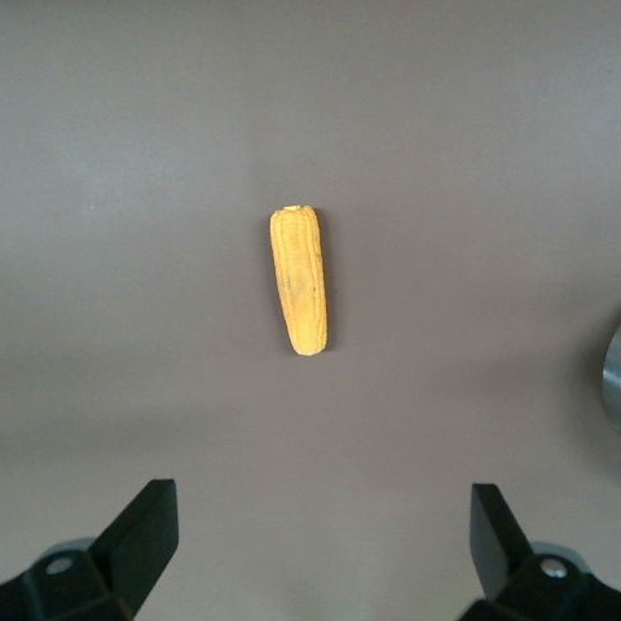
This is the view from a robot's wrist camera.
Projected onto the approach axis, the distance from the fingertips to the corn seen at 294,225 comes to 0.35 metres.
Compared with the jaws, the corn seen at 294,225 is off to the left.
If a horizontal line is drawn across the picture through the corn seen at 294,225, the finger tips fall below it.
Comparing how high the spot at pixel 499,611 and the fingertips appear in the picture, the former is lower.
